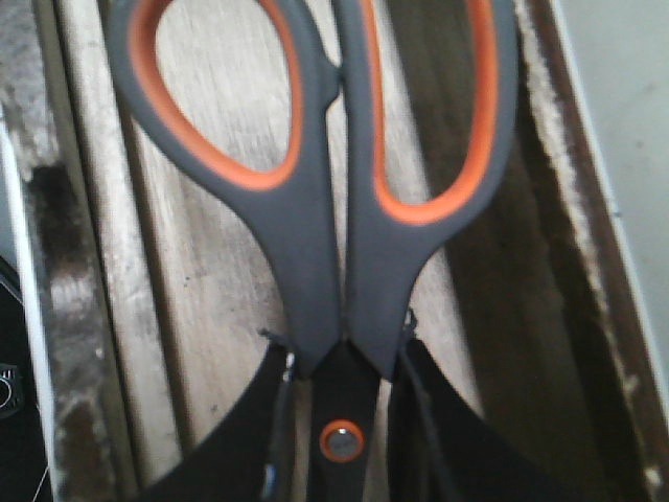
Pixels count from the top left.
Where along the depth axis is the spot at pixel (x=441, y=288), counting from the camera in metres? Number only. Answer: 0.187
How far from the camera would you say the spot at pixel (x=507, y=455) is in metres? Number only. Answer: 0.072
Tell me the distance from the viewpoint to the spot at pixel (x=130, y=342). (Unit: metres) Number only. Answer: 0.125
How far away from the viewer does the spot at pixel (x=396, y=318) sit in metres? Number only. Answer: 0.111
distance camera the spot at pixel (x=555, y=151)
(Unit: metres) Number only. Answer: 0.116
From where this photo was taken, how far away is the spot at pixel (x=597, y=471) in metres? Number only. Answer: 0.118
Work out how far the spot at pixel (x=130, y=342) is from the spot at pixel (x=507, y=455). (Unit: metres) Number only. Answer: 0.091
